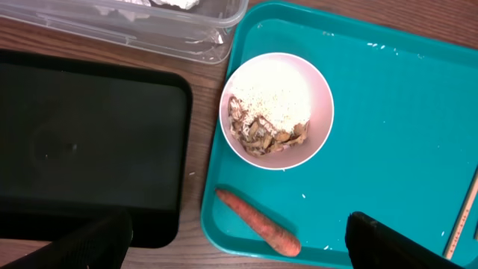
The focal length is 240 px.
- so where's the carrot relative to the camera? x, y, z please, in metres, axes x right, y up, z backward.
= (0.046, -0.121, -0.284)
